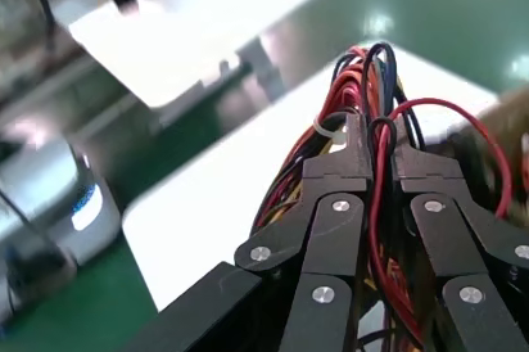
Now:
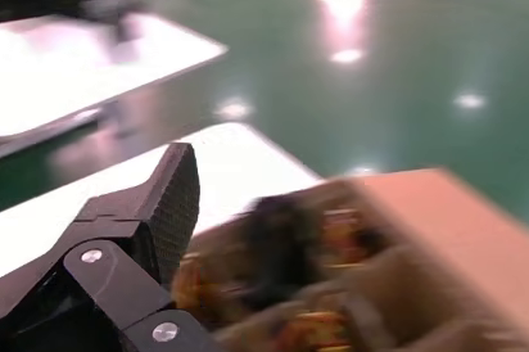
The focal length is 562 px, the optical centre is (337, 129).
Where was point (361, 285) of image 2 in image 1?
out of view
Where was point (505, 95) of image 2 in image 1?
out of view
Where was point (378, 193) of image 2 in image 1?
out of view
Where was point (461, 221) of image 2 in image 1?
out of view
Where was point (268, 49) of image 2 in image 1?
out of view
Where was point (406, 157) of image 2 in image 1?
out of view
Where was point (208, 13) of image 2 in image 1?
out of view
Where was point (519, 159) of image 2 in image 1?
out of view
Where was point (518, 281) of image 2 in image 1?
out of view
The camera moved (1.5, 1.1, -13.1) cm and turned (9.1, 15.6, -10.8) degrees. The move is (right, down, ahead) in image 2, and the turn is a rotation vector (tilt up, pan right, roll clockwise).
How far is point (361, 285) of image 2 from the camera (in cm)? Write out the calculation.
Same point in image 1: out of view, so can't triangulate
Depth by eye ≈ 51.3 cm
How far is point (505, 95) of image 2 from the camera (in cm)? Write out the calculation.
Same point in image 1: out of view, so can't triangulate
Depth by eye ≈ 254.2 cm
